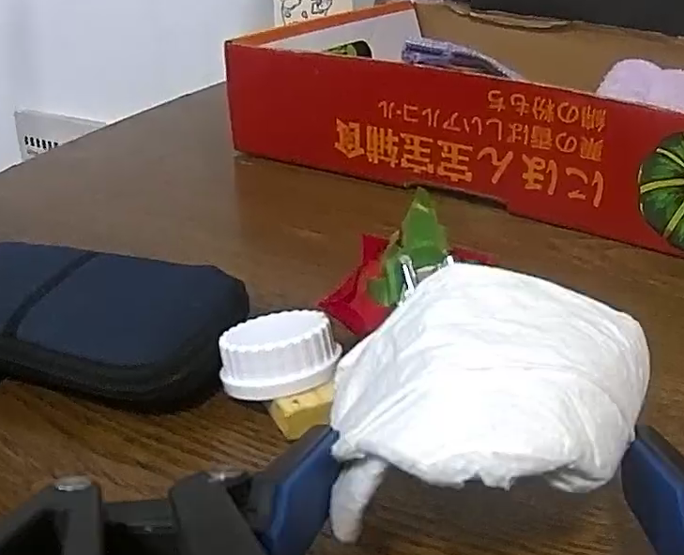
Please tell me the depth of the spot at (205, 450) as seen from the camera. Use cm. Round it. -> 21
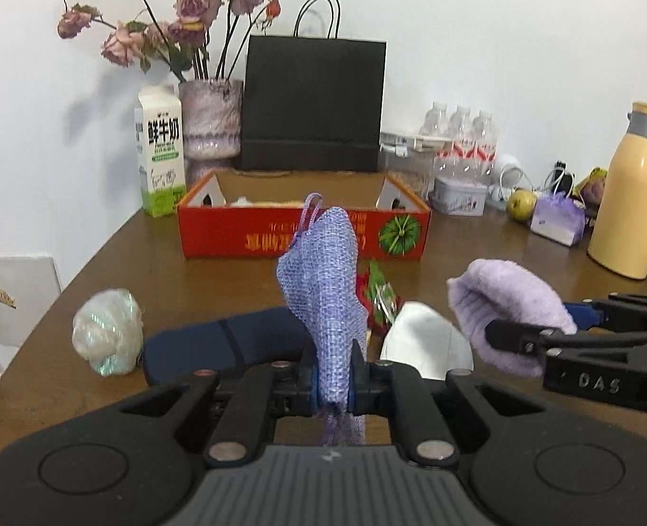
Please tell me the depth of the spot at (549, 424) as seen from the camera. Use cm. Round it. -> 6
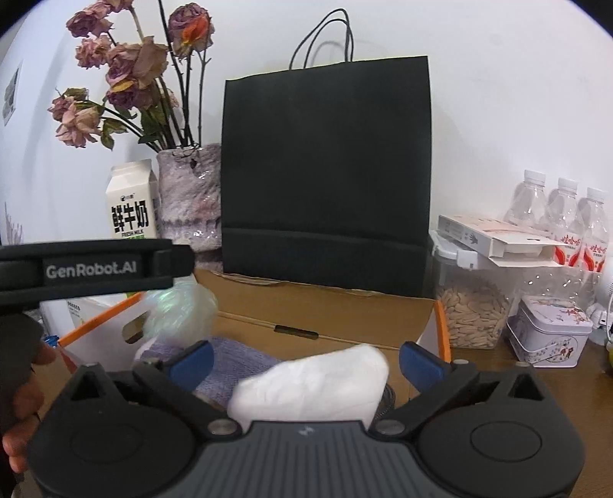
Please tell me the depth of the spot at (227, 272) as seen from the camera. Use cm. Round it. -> 38
